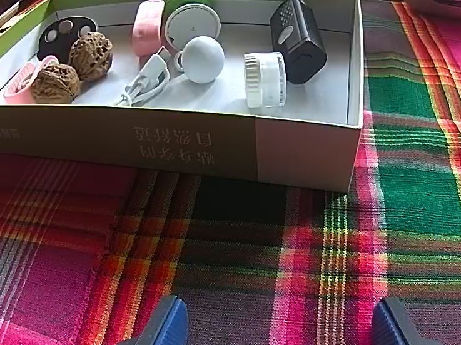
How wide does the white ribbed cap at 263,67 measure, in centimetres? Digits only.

1.8

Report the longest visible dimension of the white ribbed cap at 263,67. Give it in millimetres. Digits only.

26

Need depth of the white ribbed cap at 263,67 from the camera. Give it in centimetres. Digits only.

16.9

